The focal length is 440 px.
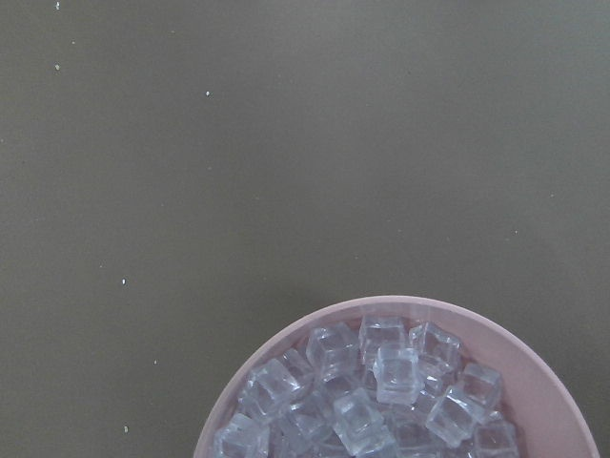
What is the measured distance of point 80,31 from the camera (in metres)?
0.347

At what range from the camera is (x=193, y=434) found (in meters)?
0.296

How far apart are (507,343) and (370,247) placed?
0.123 metres

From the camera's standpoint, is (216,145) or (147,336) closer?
(147,336)

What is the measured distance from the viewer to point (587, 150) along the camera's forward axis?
1.130ft

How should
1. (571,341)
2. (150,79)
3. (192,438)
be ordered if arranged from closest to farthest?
(192,438) < (571,341) < (150,79)

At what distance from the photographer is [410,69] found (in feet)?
1.155

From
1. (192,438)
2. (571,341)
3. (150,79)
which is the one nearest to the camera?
(192,438)

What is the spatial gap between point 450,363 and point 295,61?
24.7 centimetres

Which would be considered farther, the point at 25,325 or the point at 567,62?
the point at 567,62

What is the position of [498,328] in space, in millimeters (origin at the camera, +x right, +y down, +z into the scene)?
(96, 48, 220)

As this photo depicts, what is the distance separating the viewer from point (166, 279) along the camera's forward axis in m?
0.314

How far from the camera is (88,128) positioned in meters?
0.332

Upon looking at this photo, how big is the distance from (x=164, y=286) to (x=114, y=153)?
107 millimetres

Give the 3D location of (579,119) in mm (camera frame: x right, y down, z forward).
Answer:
(217, -88, 349)

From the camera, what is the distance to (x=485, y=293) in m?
0.321

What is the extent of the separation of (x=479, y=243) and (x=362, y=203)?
0.299 feet

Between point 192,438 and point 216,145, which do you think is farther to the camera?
point 216,145

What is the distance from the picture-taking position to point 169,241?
31.9cm

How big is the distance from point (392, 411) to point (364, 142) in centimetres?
19.2

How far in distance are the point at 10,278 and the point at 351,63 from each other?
0.297 m

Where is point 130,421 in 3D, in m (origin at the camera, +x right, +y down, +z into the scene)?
(-0.117, 0.126, 0.295)

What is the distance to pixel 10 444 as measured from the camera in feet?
0.950
